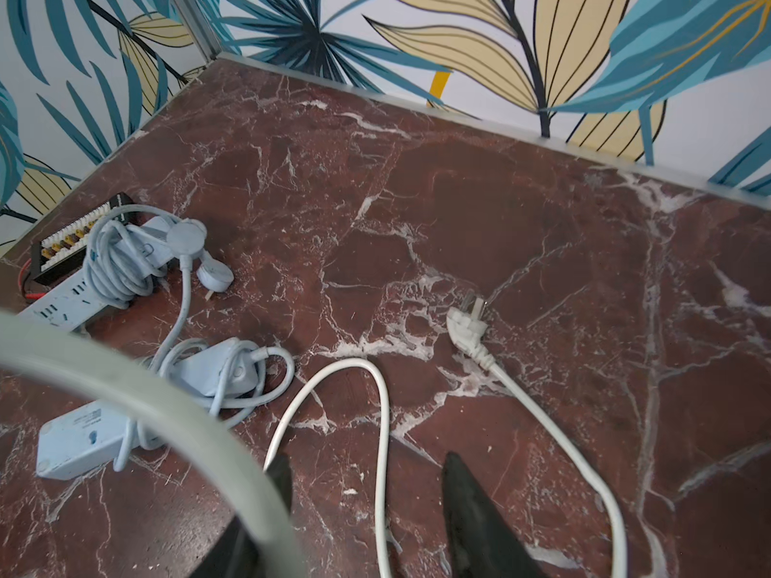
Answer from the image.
Q: After going 11 centimeters forward, am I still short of the plug @ (465, 326)? Yes or no?
A: yes
Q: Looking at this frame, should the TCP go left to align with the plug @ (465, 326)? Yes or no?
A: no
